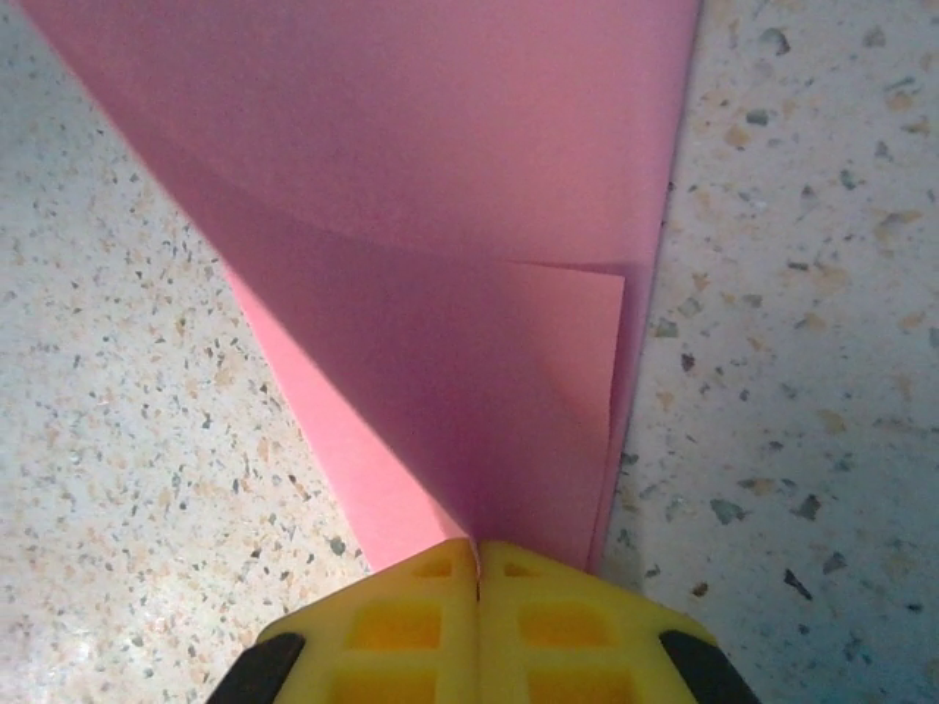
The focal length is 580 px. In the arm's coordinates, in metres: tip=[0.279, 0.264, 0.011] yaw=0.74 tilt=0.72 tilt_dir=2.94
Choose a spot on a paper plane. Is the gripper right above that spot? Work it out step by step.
Paper plane: pixel (440, 220)
Where the gripper would land: (488, 567)
Gap right in the picture ~ -0.006 m
Gap up in the picture ~ 0.059 m
Picture right, in the arm's axes = (cos(yaw), sin(yaw)) = (cos(0.74), sin(0.74)) = (0.738, 0.674)
Picture up, in the arm's axes = (-sin(yaw), cos(yaw)) = (-0.674, 0.738)
Move = gap right * picture right + gap up * picture up = -0.006 * (0.738, 0.674) + 0.059 * (-0.674, 0.738) = (-0.044, 0.039) m
Target = tip + move = (0.279, 0.264) + (-0.044, 0.039) = (0.235, 0.303) m
Distance to move = sqrt((-0.044)**2 + 0.039**2) = 0.059 m
Lined up (within 0.02 m)? 0.059 >= 0.02, so no
